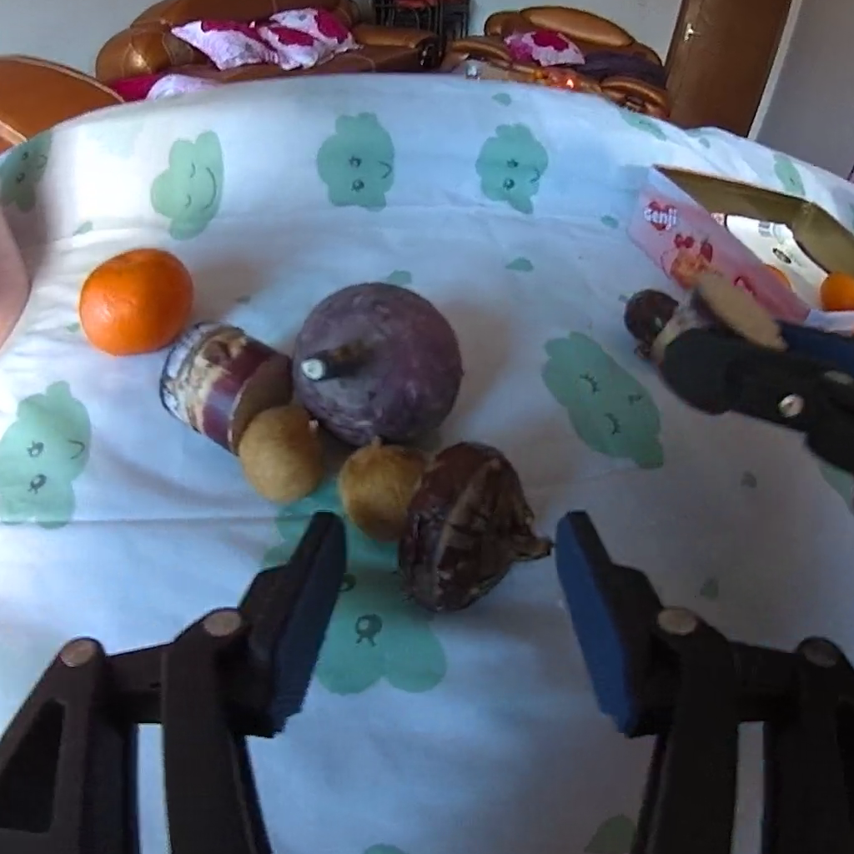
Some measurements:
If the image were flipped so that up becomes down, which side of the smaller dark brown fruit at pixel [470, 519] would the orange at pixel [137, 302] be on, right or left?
left
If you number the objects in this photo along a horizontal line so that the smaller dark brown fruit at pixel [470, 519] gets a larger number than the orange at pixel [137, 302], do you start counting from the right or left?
left
